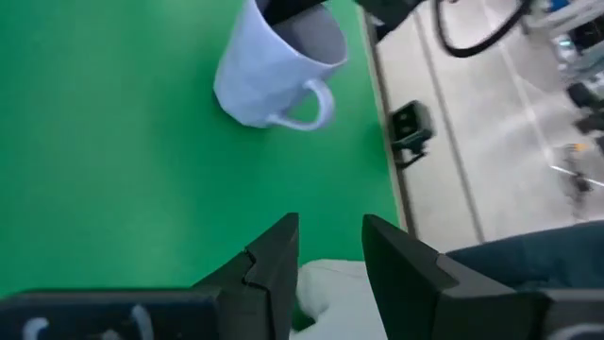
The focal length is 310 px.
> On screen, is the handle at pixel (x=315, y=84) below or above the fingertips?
above
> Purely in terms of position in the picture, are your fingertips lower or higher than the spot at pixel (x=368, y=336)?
higher
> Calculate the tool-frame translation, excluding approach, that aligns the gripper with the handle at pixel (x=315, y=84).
left 0.2 cm; up 3.9 cm
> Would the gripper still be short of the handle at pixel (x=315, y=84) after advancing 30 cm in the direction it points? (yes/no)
no
